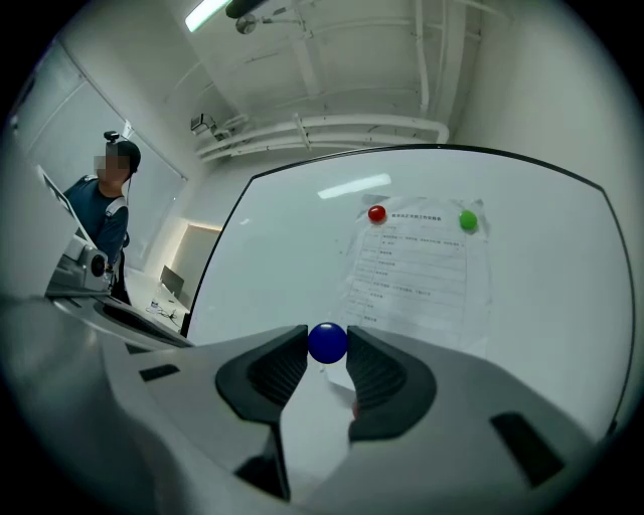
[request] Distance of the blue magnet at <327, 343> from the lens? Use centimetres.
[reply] ~10.3 cm
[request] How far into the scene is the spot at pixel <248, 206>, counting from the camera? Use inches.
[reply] ~17.8 in
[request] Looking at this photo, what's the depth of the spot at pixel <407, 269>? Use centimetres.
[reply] ~19.3 cm
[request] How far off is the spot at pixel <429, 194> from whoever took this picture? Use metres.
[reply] ~0.217 m
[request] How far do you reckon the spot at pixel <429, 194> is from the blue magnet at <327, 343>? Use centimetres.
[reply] ~26.7 cm
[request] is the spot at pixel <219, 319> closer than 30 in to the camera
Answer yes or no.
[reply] yes
